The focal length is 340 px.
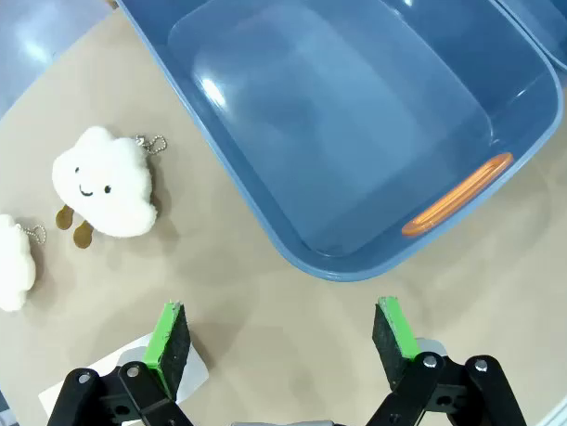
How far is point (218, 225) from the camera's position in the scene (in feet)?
0.825

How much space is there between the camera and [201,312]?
244mm

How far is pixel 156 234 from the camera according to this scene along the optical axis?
256 mm

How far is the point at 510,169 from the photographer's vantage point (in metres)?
0.140

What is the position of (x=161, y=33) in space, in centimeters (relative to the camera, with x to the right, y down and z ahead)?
(-10.7, -15.8, 25.4)

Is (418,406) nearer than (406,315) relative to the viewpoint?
Yes

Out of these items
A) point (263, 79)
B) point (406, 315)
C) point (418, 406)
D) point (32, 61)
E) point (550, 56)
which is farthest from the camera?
point (32, 61)

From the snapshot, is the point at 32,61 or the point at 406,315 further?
the point at 32,61

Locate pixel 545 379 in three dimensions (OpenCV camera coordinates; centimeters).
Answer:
(22.8, 14.3, 20.1)

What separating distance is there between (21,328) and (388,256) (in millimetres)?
353

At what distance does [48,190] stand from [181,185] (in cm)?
15.1

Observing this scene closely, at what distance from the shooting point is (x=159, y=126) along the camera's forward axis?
269 millimetres

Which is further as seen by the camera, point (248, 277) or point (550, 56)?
point (248, 277)

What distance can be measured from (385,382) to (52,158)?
362mm

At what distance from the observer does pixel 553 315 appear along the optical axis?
20.9 centimetres

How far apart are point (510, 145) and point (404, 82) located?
10.2 centimetres

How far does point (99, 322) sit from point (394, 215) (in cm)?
25.7

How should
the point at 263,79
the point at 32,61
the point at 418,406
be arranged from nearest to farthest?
the point at 418,406 < the point at 263,79 < the point at 32,61

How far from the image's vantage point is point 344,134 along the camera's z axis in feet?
0.804

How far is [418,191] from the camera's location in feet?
0.766

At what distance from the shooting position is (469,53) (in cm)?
20.7

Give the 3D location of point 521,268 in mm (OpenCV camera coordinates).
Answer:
(190, 44, 219)

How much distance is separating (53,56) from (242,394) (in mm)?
1800
